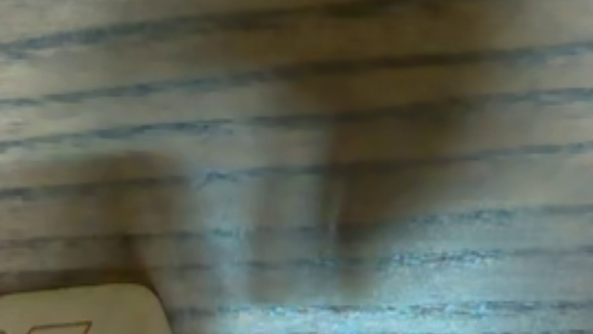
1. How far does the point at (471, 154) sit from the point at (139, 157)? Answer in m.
My estimate is 0.045 m.
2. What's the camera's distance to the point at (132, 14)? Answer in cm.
Roughly 9.0 cm from the viewpoint.
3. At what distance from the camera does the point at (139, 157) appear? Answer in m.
Close to 0.100 m.
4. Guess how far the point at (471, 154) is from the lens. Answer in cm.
Somewhere near 9.4 cm.
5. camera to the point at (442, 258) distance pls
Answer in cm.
10.2 cm from the camera.
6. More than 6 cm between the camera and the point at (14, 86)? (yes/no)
Yes
